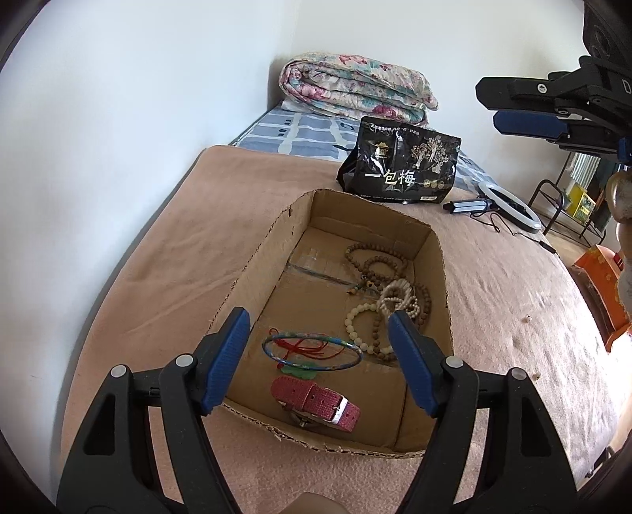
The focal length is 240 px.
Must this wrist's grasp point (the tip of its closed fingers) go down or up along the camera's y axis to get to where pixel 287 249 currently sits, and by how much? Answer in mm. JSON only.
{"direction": "up", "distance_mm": 34}

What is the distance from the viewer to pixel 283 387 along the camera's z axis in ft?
0.453

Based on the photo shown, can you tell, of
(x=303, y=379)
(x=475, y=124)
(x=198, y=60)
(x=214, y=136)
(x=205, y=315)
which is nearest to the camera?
(x=303, y=379)

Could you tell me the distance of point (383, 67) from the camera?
32.60 inches

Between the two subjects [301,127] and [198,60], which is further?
[301,127]

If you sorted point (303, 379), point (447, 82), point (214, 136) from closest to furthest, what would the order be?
point (303, 379) → point (214, 136) → point (447, 82)

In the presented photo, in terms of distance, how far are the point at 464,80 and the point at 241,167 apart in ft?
5.472

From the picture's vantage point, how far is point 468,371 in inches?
2.46

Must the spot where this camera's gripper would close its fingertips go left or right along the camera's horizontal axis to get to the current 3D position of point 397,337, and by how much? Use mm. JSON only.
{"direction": "right", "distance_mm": 36}

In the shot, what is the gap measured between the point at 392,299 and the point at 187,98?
462mm

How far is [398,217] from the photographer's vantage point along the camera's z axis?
29.4cm

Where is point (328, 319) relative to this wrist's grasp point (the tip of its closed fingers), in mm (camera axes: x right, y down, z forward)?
(11, 35, 104)

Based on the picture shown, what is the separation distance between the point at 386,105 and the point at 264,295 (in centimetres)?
109.1

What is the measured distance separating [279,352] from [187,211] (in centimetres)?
25.1

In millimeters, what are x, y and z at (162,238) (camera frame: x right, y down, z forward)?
(-205, -14, 278)

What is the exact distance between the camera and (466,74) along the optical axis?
1.096m

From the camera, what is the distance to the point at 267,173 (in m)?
0.443

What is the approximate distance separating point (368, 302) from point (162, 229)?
28.6 centimetres

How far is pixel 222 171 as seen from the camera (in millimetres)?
423

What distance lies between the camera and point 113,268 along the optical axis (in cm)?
23.4

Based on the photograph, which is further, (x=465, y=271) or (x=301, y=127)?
(x=301, y=127)

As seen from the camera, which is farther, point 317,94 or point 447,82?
point 447,82

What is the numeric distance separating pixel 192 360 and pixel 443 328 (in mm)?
194

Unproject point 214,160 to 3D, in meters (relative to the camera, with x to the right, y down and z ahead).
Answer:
(-0.205, -0.177, 0.436)

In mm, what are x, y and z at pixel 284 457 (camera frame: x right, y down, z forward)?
(-25, 163, 137)

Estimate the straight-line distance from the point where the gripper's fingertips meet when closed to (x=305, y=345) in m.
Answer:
0.095

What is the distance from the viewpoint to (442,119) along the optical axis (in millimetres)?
1361
